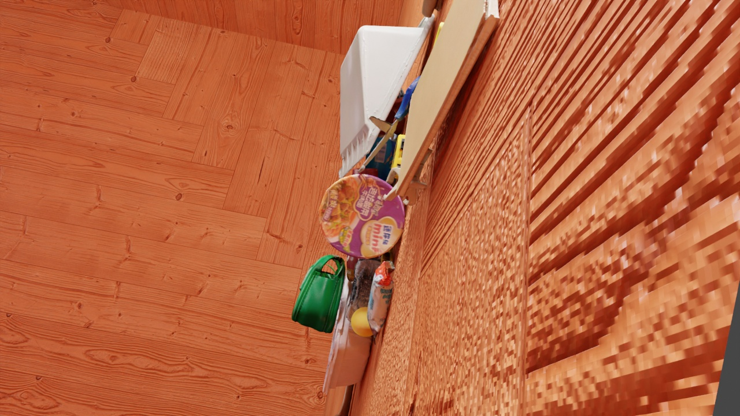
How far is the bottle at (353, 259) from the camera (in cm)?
82.3
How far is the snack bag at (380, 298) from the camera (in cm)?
66.9
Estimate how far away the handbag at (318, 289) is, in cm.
83.6
